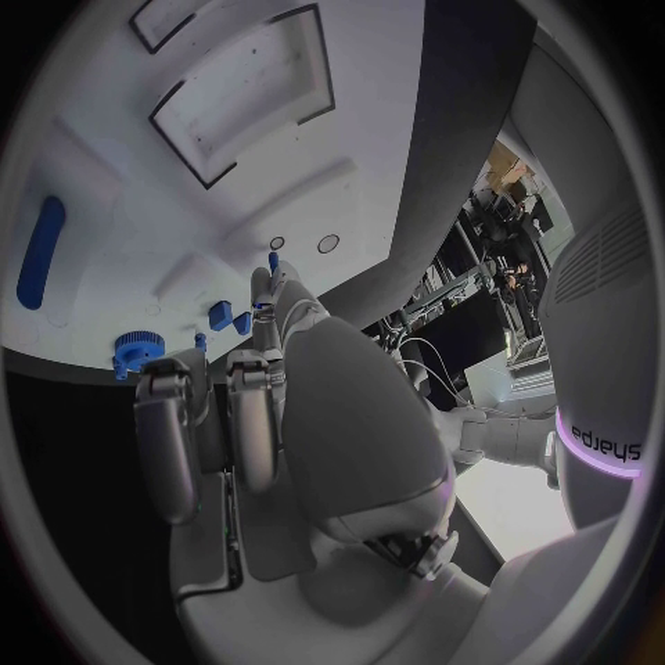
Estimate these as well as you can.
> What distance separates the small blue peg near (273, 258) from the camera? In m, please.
Looks like 0.133m.
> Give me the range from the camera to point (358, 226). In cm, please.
17.0cm, roughly.
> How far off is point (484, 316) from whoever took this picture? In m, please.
It's about 0.965m away.
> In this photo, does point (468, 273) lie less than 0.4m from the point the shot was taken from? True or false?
False
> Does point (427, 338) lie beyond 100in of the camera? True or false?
False
